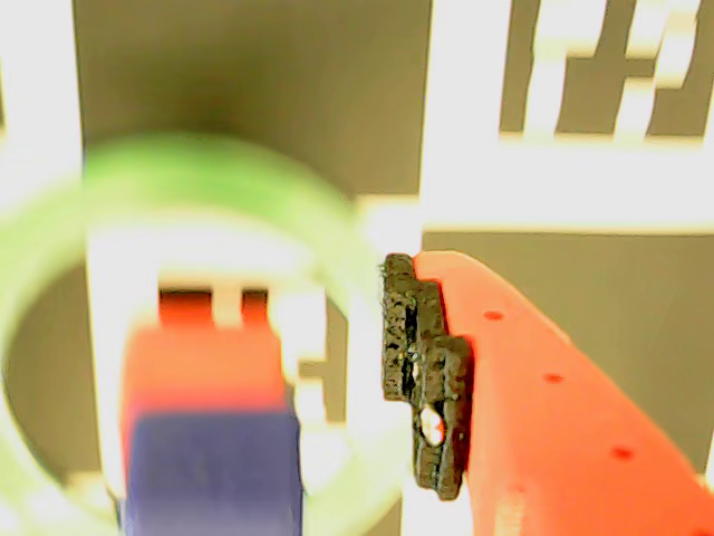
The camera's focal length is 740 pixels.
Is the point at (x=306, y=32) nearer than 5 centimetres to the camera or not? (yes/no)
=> No.
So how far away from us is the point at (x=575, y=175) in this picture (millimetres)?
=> I'd say 130 millimetres.
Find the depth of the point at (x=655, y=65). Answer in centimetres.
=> It's roughly 12.1 centimetres from the lens.
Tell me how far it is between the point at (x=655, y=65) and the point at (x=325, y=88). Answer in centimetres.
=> About 5.6 centimetres apart.
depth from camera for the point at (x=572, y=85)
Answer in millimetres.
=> The camera is 123 millimetres from the point at (x=572, y=85).
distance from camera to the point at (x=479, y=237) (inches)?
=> Around 5.3 inches.
